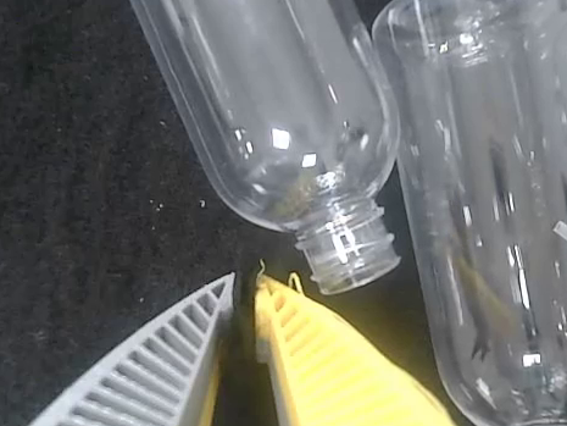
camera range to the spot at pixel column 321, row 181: 5 inches
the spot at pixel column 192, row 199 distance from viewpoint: 5 inches
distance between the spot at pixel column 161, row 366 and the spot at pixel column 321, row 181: 2 inches
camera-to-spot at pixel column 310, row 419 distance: 4 inches
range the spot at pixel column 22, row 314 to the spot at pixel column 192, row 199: 2 inches
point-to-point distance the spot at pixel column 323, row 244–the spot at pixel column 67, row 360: 3 inches
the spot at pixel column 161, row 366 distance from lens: 4 inches
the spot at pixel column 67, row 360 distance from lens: 5 inches
